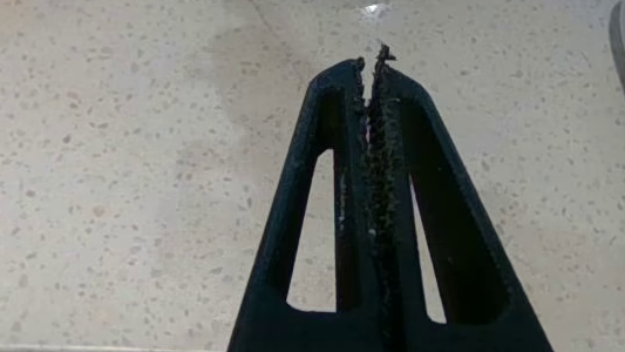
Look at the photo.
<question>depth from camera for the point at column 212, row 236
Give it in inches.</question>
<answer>13.2</answer>
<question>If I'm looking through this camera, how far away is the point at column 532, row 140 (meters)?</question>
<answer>0.375</answer>
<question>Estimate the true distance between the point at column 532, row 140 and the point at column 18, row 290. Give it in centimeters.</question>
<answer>24.7</answer>
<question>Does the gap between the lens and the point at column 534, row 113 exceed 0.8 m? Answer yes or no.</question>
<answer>No</answer>
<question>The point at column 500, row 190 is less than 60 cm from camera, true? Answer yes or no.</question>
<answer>Yes</answer>
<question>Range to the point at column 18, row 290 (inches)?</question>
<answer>12.4</answer>
